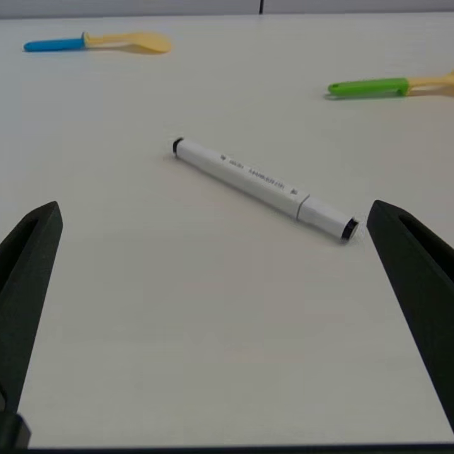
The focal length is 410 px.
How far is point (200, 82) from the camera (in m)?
0.432
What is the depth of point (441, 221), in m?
0.278
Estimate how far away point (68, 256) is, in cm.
26.1
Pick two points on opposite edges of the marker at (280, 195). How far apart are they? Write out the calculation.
True size ~ 15.2 cm
Opposite edges: (175, 140), (353, 233)
Size in the image = sqrt((353 - 175)**2 + (233 - 140)**2) = 201 px
